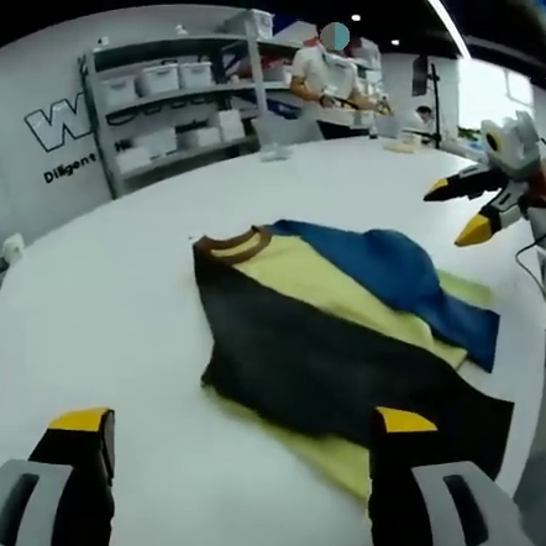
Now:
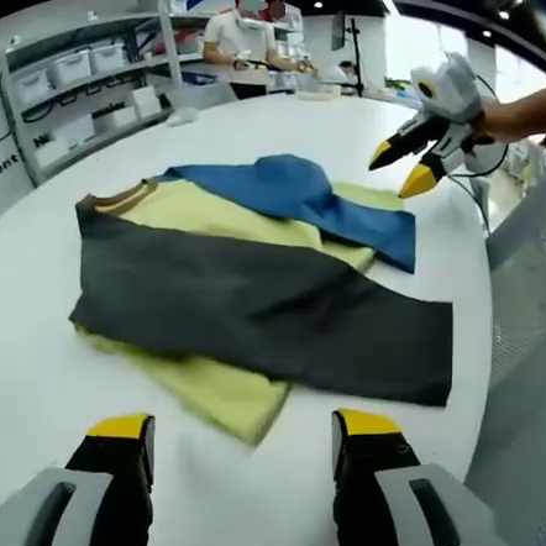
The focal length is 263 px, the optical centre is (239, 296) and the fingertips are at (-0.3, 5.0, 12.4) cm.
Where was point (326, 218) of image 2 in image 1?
[435, 313]
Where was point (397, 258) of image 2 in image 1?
[481, 358]
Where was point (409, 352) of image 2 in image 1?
[477, 443]
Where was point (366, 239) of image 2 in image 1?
[463, 340]
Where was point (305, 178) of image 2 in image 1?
[417, 266]
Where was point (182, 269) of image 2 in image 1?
[318, 352]
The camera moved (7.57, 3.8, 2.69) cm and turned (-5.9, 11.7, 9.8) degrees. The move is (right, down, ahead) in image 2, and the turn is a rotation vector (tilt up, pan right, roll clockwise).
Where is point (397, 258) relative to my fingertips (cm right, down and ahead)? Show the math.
Match in image 1: (481, 358)
Lens distortion: too large to triangulate
Depth by eye ≈ 20.0 cm
Right of the camera ≈ 13.9 cm
Down from the camera ≈ -3.3 cm
Offset = (right, down, depth) - fingertips = (13.9, -3.3, 20.0) - (-0.3, 5.0, 12.4) = (14.2, -8.3, 7.6) cm
Between the fingers? no
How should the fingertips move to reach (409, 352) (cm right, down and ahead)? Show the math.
Match in image 1: (477, 443)
Lens distortion: too large to triangulate
Depth by eye ≈ 14.7 cm
Right of the camera ≈ 11.4 cm
Down from the camera ≈ 3.8 cm
Offset = (right, down, depth) - fingertips = (11.4, 3.8, 14.7) - (-0.3, 5.0, 12.4) = (11.7, -1.2, 2.3) cm
Between the fingers? no
